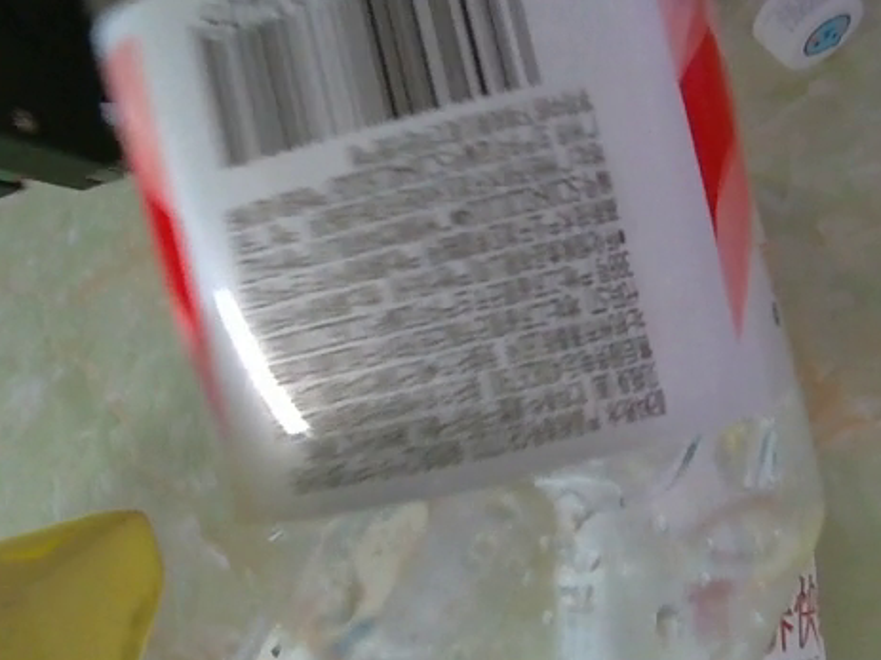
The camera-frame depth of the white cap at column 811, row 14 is 22.9 centimetres.
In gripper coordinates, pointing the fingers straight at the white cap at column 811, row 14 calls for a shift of 9.2 centimetres right and 4.2 centimetres up.
